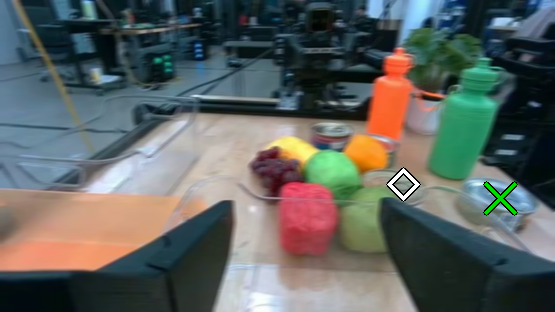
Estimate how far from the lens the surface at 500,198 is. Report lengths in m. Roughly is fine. ~0.37 metres
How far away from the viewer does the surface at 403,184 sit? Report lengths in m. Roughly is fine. ~0.39 metres
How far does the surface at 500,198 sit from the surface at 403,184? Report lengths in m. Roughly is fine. ~0.13 metres
